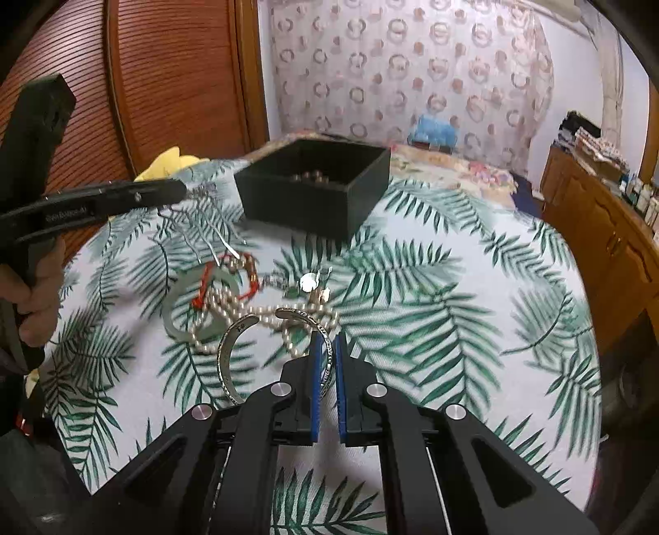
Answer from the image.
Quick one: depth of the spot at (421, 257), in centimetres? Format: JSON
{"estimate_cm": 21.4}
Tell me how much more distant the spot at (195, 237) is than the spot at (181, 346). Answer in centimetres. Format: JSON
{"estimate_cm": 9.4}
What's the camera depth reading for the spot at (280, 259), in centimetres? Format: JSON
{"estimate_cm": 22.3}
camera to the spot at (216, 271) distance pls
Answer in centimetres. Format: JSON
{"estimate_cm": 21.7}
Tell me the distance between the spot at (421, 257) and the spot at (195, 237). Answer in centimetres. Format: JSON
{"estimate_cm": 24.0}
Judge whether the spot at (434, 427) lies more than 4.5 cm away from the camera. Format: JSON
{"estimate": true}
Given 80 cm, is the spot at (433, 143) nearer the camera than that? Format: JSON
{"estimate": false}
